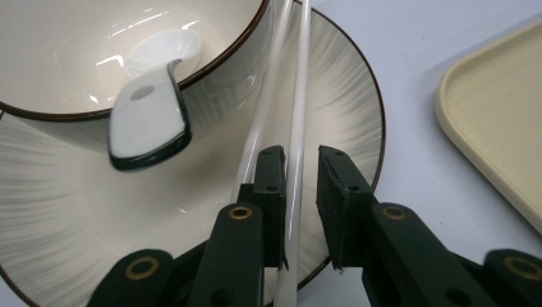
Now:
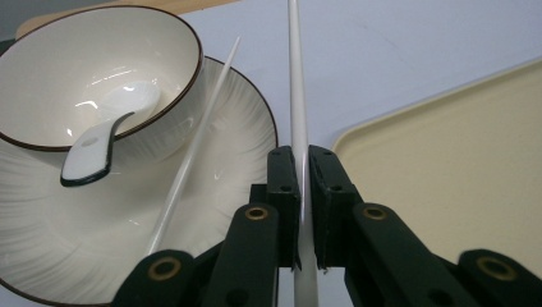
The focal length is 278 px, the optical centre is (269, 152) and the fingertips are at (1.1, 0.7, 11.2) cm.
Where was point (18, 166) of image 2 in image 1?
[36, 154]
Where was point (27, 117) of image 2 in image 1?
[35, 79]
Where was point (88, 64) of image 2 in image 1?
[105, 6]
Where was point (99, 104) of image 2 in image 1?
[126, 60]
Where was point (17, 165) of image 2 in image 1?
[34, 153]
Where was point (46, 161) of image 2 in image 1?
[71, 140]
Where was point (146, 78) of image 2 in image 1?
[181, 23]
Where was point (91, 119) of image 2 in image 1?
[118, 80]
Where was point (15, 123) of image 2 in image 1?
[21, 88]
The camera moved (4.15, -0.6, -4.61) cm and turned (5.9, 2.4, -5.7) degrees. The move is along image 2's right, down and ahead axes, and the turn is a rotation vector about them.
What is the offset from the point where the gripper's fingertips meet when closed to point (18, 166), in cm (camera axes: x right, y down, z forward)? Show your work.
Same point in image 1: (36, 154)
Lens distortion: small
Without the rotation = (36, 154) rotated by (-5.9, -2.4, 5.7) degrees = (15, 159)
Parallax in y = 159 - 166 = -7 px, too small to triangulate
Estimated depth ≈ 18.0 cm
Right of the camera ≈ -16.5 cm
Down from the camera ≈ 0.9 cm
Offset = (right, down, depth) - fingertips = (-16.5, 0.9, 18.0) - (1.1, 0.7, 11.2) = (-17.6, 0.2, 6.8) cm
If I closed now, would that point be between the fingertips? no
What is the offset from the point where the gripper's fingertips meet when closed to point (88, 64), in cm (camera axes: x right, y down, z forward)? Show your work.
Same point in image 1: (105, 6)
Lens distortion: small
Without the rotation = (105, 6) rotated by (-5.9, -2.4, 5.7) degrees = (111, 22)
Parallax in y = 22 - 64 = -42 px
Pixels from centre = 22 - 152 = -130 px
Depth = (focal length * move down - pixels from centre * move ahead) / parallax = (278 * (-0.6) - (-130) * (-4.61)) / (-42) = (-166.8 - 599.3) / (-42) = -766.1 / (-42) = 18.2 cm
Right of the camera ≈ -12.0 cm
Down from the camera ≈ -5.9 cm
Offset = (right, down, depth) - fingertips = (-12.0, -5.9, 18.2) - (1.1, 0.7, 11.2) = (-13.1, -6.6, 7.0) cm
If I closed now, would that point be between the fingertips? no
